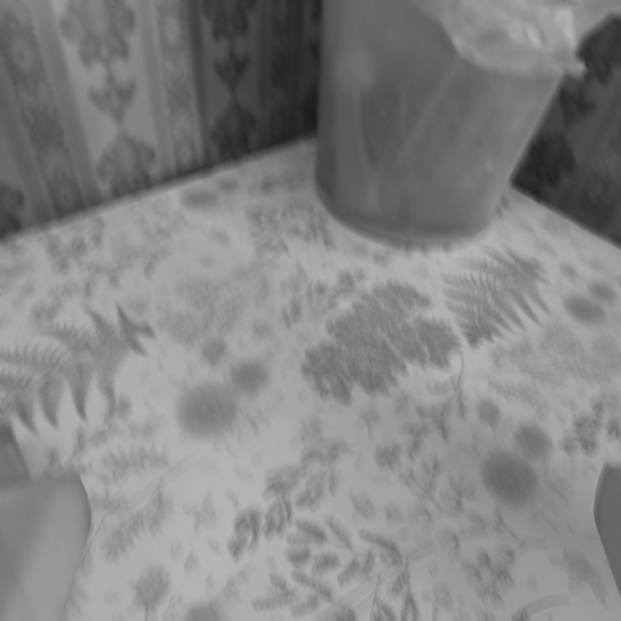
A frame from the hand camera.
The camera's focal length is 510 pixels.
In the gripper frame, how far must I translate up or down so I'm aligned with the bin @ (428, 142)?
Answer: 13 mm up.
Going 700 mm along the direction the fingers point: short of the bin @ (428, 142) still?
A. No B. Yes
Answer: A.
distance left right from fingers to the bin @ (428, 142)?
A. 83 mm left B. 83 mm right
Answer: B.
